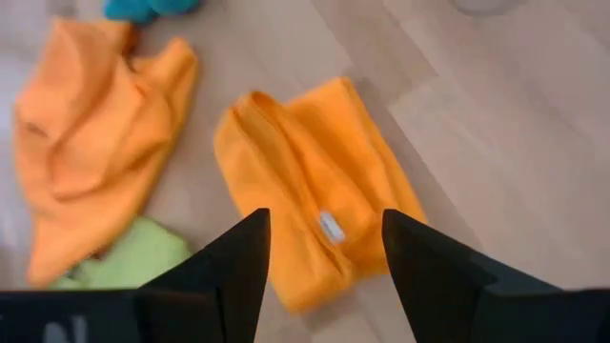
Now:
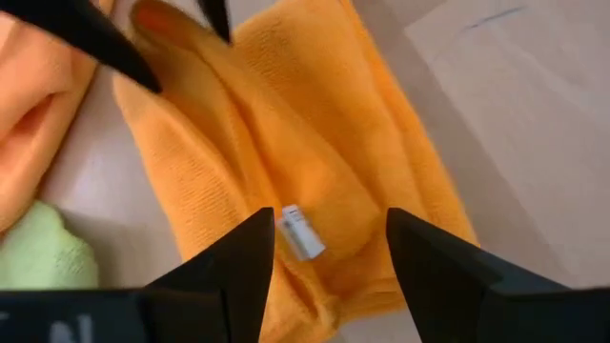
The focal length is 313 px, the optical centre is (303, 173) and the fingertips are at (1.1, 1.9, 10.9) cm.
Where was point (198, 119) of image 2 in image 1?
[271, 158]
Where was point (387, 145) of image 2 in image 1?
[378, 174]
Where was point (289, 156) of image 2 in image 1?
[322, 180]
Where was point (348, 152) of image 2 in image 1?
[358, 180]
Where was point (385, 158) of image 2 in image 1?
[379, 184]
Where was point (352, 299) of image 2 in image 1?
[363, 267]
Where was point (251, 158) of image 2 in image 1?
[301, 181]
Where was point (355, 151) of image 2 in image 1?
[361, 180]
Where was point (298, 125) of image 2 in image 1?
[328, 162]
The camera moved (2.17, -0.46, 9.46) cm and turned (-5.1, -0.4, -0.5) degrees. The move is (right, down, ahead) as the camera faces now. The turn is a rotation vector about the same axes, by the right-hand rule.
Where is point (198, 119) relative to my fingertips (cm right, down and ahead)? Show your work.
Match in image 1: (271, 158)
Lens distortion: small
Without the rotation = (271, 158) rotated by (5.1, 0.4, 0.5) degrees = (273, 130)
Shift in x = 273 - 198 = 75 px
Pixels from centre = 273 - 303 = -30 px
Depth = (focal length · move right - pixels from centre · move ahead) / shift = (313 · 2.17 - (-30) · 9.46) / 75 = (679.21 - (-283.8)) / 75 = 963.01 / 75 = 12.8 cm
Right of the camera = (x - centre x) · depth / focal length = (198 - 303) · 12.8 / 313 = -4.3 cm
Down from the camera = (y - centre y) · depth / focal length = (119 - 173) · 12.8 / 313 = -2.2 cm
From the fingertips = (right, down, depth) - fingertips = (-4.3, -2.2, 12.8) - (1.1, 1.9, 10.9) = (-5.4, -4.1, 1.9) cm
If I closed now, would that point be between the fingertips? no
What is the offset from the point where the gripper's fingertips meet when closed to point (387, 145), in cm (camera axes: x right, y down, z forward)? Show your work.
Match in image 1: (378, 174)
Lens distortion: small
Without the rotation = (378, 174) rotated by (5.1, 0.4, 0.5) degrees = (381, 147)
Shift in x = 381 - 387 = -6 px, too small to triangulate
Estimated depth ≈ 12.6 cm
Right of the camera = (x - centre x) · depth / focal length = (387 - 303) · 12.6 / 313 = 3.4 cm
Down from the camera = (y - centre y) · depth / focal length = (145 - 173) · 12.6 / 313 = -1.1 cm
From the fingertips = (right, down, depth) - fingertips = (3.4, -1.1, 12.6) - (1.1, 1.9, 10.9) = (2.3, -3.0, 1.7) cm
If I closed now, would that point be between the fingertips? no
